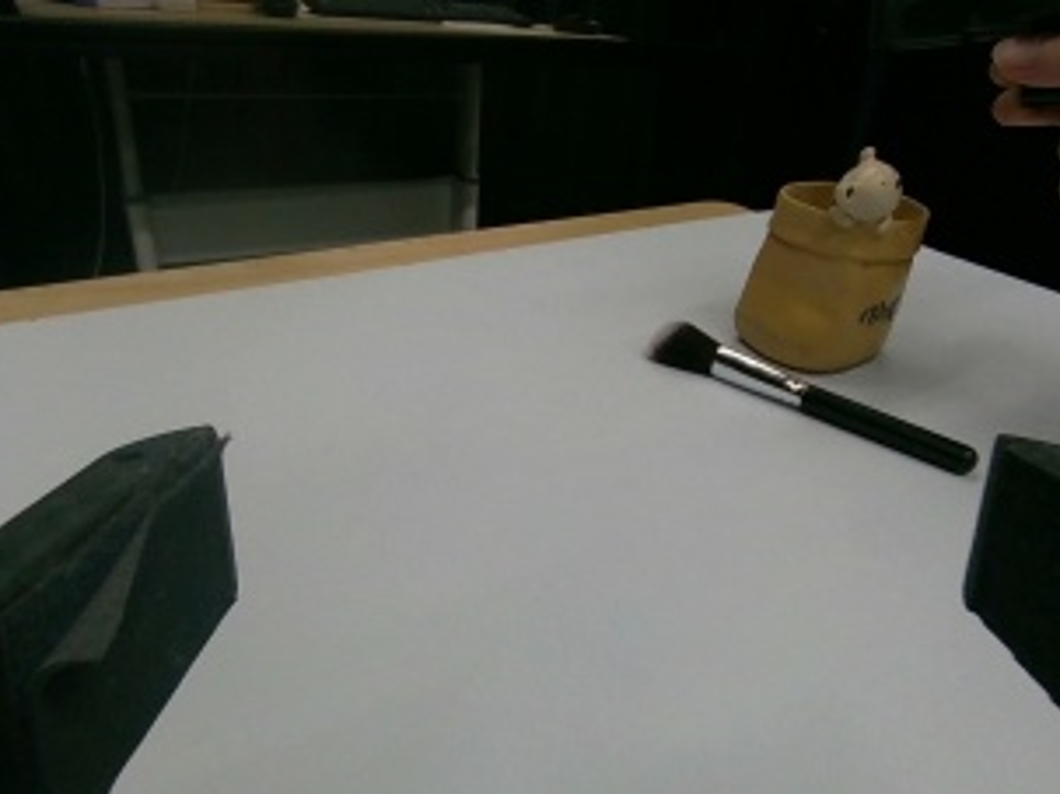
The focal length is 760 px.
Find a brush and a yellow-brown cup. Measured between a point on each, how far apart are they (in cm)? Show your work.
Brush: pixel (687, 351), depth ≈ 37.0 cm
Yellow-brown cup: pixel (823, 292), depth ≈ 36.1 cm
Offset across the image ≈ 6.9 cm
Depth offset = 37.0 - 36.1 = 0.9 cm
Straight-line distance = √(offset across the image² + depth offset²) = √(6.9² + 0.9²) = 7.0 cm
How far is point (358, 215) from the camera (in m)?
1.850
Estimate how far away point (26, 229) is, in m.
1.522
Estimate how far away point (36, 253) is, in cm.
155.5
